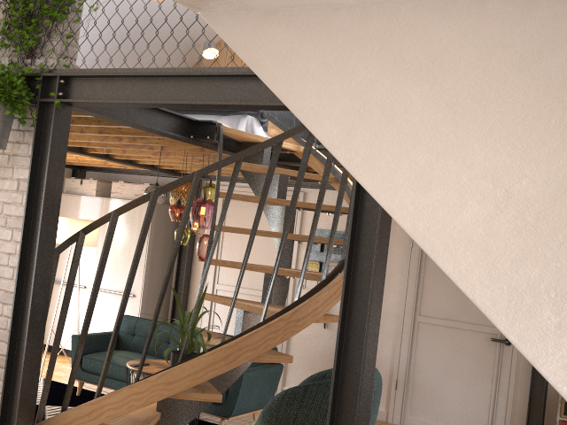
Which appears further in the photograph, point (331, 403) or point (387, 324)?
point (387, 324)

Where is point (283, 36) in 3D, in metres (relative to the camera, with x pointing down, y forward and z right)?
(-0.34, 1.51, 0.00)

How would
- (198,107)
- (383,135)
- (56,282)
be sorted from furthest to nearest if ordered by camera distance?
(56,282)
(198,107)
(383,135)

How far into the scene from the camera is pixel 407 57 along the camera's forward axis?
1.39 m

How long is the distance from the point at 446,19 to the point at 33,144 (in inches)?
130

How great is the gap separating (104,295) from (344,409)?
6.42 metres

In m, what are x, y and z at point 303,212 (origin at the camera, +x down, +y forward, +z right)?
(0.00, 8.83, 0.22)

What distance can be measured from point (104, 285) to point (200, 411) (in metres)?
4.98

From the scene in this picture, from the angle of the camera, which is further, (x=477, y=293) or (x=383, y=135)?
(x=383, y=135)

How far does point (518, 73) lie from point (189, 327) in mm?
3139

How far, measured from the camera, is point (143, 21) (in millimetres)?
8424

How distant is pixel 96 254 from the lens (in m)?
9.41

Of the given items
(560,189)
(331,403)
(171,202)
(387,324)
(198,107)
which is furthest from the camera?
(387,324)

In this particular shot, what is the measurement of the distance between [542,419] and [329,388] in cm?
331

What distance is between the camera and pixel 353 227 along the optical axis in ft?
11.0

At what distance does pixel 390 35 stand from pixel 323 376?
460cm

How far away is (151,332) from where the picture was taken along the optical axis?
4.20m

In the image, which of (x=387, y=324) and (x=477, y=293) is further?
(x=387, y=324)

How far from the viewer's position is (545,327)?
1.25 meters

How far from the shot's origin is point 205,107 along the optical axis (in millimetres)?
3835

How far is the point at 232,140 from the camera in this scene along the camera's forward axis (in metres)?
5.92

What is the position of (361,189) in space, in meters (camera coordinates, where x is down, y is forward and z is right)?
(-0.10, 3.39, 0.33)

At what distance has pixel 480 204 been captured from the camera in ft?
4.32
